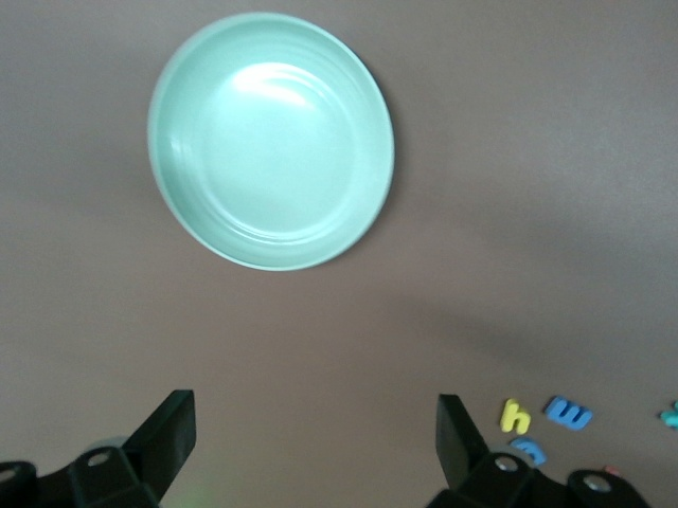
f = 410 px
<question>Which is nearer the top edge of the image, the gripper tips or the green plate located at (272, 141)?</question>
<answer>The green plate located at (272, 141) is nearer the top of the image than the gripper tips.</answer>
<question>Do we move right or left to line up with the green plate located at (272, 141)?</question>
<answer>That's left.</answer>
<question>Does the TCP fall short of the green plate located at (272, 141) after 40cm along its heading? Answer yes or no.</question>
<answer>No.</answer>
